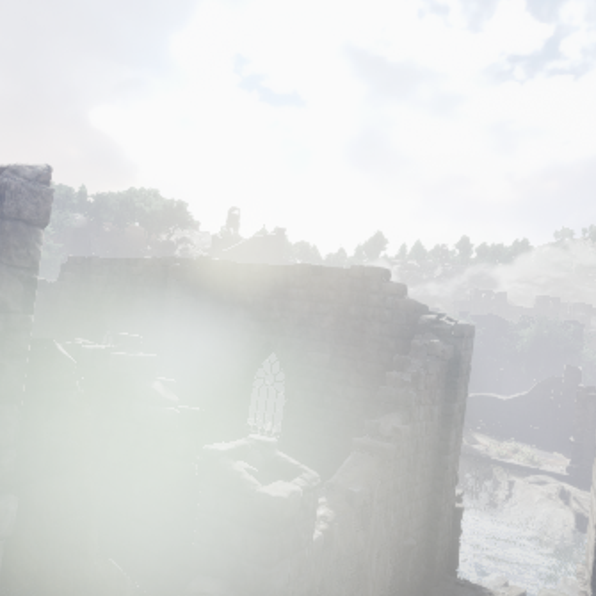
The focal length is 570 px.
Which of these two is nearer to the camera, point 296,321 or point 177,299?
point 296,321

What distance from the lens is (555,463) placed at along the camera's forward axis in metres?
45.2

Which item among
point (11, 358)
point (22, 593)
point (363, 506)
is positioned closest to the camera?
point (11, 358)

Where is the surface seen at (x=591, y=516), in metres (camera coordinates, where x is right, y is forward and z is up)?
(7.09, 15.45, -5.44)

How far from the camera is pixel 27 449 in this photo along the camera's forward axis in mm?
4747

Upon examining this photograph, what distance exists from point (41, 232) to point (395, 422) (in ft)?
36.5

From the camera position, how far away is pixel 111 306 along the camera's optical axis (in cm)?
2344

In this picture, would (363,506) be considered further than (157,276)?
No

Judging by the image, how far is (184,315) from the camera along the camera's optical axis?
21164 millimetres

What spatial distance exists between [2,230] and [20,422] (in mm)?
1690

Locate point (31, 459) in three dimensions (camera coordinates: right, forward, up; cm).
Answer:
(-240, 479, -146)

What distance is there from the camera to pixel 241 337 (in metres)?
20.3

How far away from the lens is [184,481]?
9083 millimetres

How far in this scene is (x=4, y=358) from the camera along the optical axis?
4167 millimetres

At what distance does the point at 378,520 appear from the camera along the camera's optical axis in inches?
509

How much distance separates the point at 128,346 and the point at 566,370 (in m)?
49.8

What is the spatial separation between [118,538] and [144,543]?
635mm

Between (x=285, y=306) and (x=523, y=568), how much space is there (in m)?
20.0

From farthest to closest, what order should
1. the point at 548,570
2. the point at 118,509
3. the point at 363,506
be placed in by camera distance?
1. the point at 548,570
2. the point at 363,506
3. the point at 118,509

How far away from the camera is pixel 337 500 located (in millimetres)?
11682

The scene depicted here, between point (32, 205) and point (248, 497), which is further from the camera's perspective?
point (248, 497)

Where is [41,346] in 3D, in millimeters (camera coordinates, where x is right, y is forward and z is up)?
(-2463, 5128, -466)

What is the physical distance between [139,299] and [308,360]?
26.5 ft
